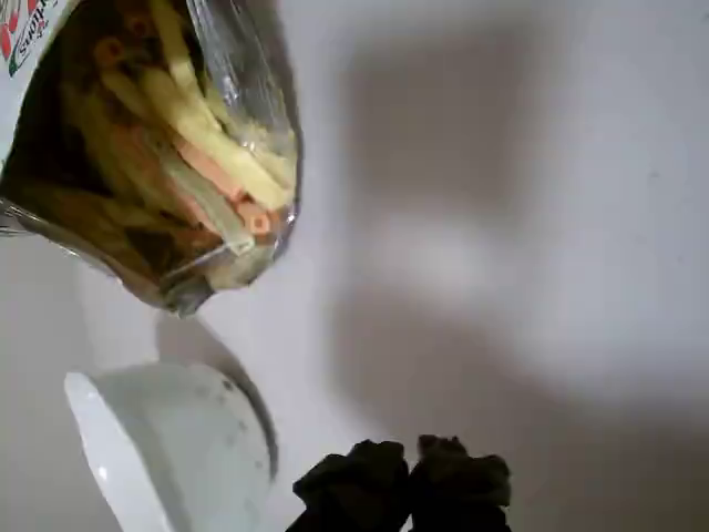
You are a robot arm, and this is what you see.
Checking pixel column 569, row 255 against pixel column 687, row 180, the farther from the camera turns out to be pixel column 569, row 255.
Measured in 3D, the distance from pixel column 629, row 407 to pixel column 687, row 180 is 2in.
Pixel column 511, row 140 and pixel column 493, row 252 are 1in apart.
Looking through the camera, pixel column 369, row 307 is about 7in away.
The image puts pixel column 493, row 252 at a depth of 6in.
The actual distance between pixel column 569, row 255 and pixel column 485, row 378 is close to 2in.
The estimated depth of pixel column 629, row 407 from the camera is 5in.
